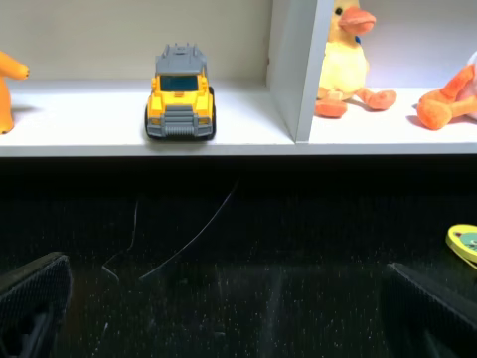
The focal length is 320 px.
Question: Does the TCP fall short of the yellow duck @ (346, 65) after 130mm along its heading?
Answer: Yes.

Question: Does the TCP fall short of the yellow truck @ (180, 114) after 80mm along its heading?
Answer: Yes.

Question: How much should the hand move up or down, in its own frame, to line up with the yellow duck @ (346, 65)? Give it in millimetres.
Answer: Up: 31mm.

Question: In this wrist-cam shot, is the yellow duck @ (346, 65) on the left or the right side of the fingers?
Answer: Right.

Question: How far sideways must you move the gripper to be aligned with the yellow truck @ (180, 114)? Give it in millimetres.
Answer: Left: 35mm.

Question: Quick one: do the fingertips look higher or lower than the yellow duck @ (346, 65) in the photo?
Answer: Lower.

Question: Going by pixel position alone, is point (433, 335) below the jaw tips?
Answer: Yes.

